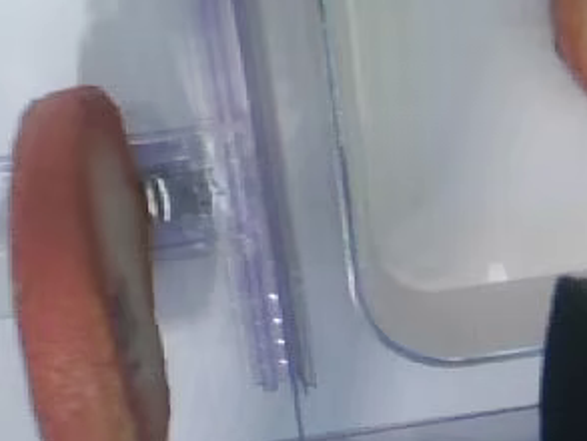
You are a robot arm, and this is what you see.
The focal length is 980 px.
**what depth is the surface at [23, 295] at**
around 18.2 cm

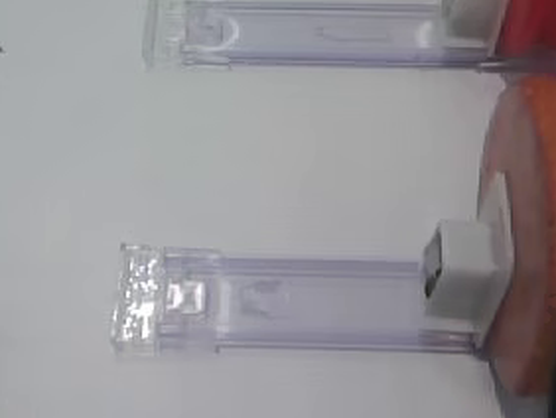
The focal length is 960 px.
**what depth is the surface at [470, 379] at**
around 33.6 cm

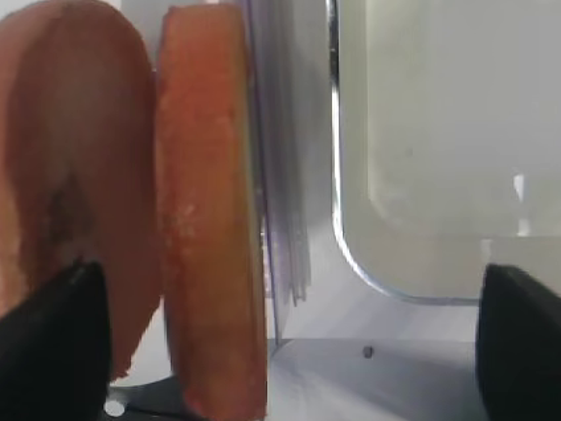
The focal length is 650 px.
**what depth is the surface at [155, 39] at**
around 19.8 cm

